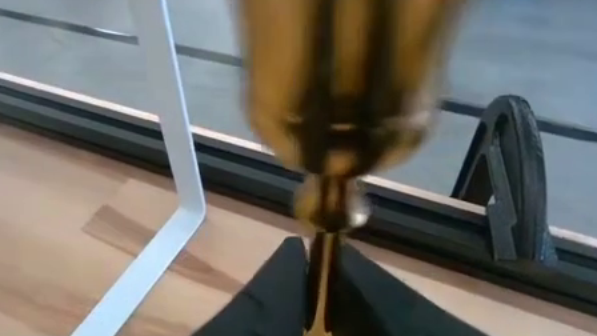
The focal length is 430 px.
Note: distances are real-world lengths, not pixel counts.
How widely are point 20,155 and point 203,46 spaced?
1949 mm

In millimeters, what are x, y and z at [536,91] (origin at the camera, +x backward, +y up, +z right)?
(-1843, 315, 980)

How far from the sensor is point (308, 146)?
74 mm

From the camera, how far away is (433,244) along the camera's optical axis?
19.3 centimetres

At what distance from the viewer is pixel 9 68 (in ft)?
6.318

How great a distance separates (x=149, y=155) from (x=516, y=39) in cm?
232.2

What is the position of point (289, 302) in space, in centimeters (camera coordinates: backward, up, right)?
(-6.9, -2.2, -0.1)

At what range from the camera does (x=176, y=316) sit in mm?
177

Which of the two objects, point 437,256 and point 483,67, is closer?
point 437,256

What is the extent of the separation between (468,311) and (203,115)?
1591 mm

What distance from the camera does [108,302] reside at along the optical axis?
7.10 inches

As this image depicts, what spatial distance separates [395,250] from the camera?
201mm

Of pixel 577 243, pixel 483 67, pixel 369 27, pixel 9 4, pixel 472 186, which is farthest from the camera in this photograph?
pixel 9 4

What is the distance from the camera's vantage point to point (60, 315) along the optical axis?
17.6 centimetres

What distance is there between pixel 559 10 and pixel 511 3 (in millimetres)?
240

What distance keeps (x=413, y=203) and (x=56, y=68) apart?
83.63 inches

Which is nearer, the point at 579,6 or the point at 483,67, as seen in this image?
the point at 483,67

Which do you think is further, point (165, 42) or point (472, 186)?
point (472, 186)

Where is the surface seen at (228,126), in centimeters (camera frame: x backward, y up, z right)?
(-164.0, 15.9, -26.8)

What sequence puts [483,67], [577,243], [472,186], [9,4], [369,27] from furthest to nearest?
[9,4] > [483,67] > [472,186] > [577,243] > [369,27]

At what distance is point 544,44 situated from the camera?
6.970ft

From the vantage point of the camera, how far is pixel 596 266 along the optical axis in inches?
7.11

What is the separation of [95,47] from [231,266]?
2196mm
